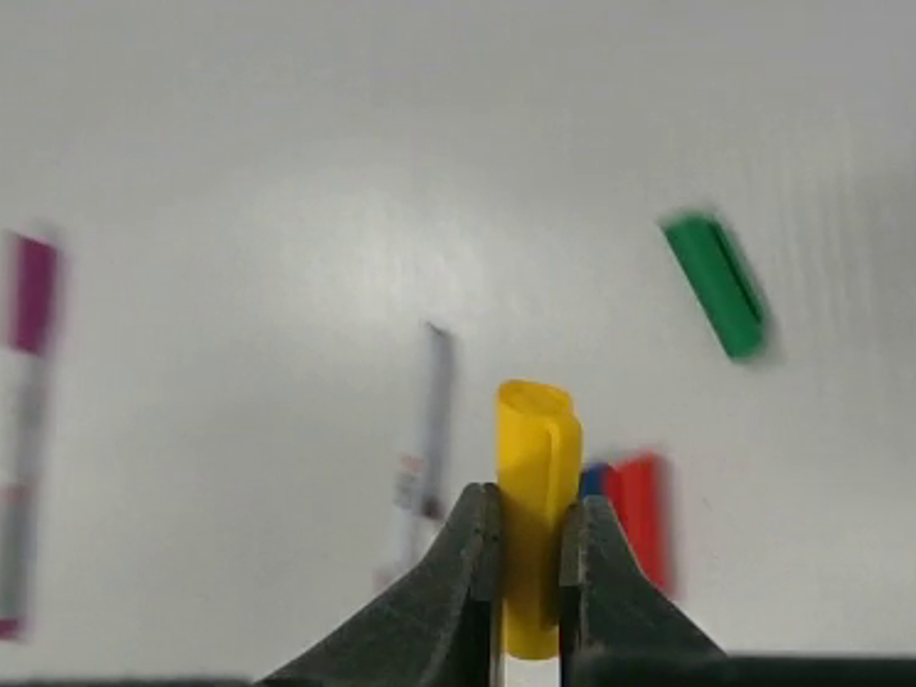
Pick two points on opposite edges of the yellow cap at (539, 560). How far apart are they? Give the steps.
True size ~ 3.9 cm
Edges: (539, 385), (539, 658)
Size in the image = 658 - 385 = 273 px
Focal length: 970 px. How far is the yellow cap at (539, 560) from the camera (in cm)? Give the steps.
Distance from the camera = focal length * true size / size in the image = 970 * 3.9 / 273 = 13.9 cm
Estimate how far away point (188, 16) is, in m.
0.331
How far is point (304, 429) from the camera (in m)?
0.303
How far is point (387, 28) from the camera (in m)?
0.303
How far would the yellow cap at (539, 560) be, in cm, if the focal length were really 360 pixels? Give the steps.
Distance from the camera = focal length * true size / size in the image = 360 * 3.9 / 273 = 5.1 cm
